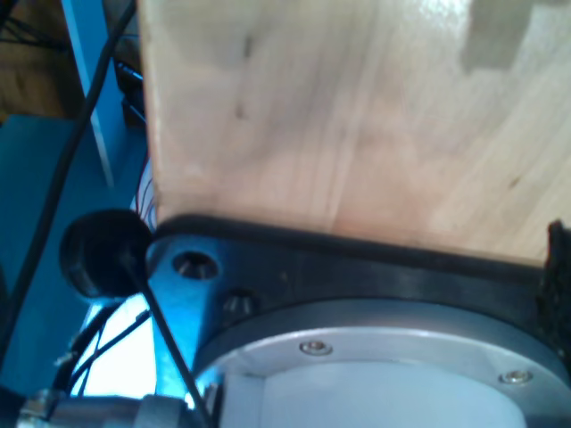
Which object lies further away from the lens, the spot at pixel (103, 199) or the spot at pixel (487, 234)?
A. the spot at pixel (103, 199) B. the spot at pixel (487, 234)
A.

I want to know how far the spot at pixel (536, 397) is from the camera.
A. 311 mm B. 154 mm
B.

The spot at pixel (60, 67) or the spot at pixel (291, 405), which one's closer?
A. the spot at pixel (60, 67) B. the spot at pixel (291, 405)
B.

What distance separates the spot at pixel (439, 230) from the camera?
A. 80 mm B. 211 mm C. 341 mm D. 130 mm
D.

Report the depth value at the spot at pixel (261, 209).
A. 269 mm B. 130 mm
B.

